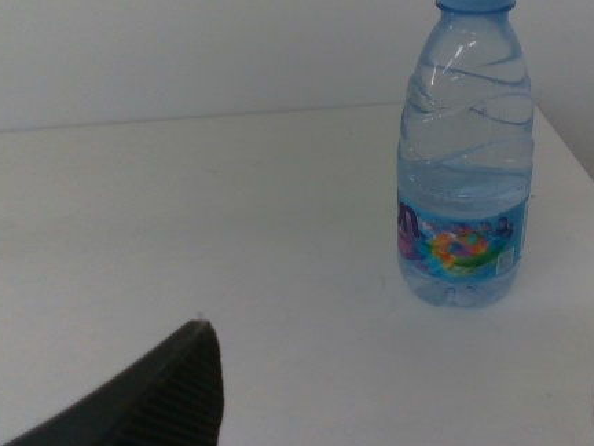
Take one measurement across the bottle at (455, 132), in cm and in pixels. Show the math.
Real size ~ 5.9 cm
Edge pixels: (400, 132), (531, 132)
Apparent size = 531 - 400 = 131 px
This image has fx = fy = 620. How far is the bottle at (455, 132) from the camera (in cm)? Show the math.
Depth = focal length * real size / apparent size = 620 * 5.9 / 131 = 27.9 cm
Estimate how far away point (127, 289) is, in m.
0.347
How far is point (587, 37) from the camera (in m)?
0.531
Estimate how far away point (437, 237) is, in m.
0.294
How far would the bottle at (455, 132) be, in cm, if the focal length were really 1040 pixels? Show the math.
Depth = focal length * real size / apparent size = 1040 * 5.9 / 131 = 46.8 cm
